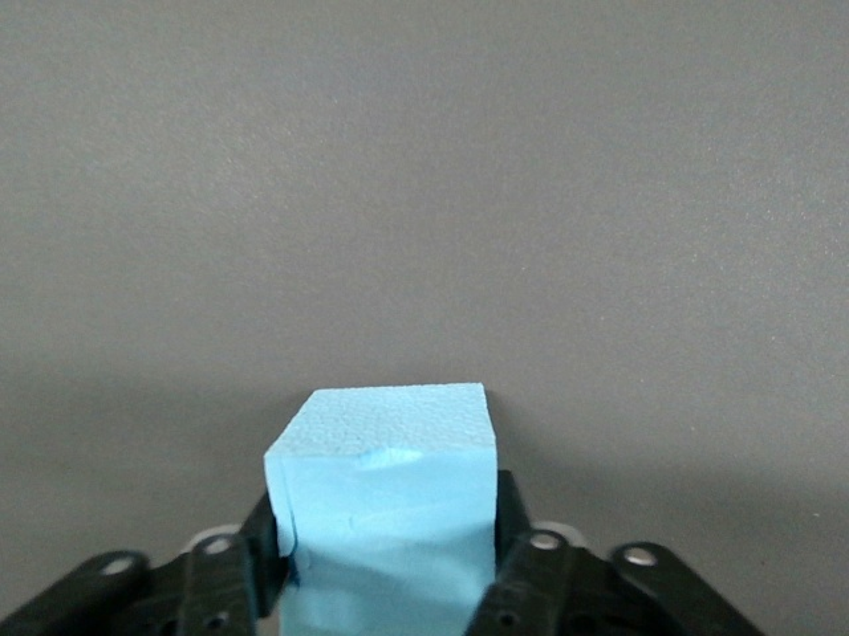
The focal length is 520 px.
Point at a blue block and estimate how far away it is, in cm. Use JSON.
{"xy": [381, 476], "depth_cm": 13.0}
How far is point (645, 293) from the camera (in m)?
0.185
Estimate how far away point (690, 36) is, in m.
0.183
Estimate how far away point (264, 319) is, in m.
0.186
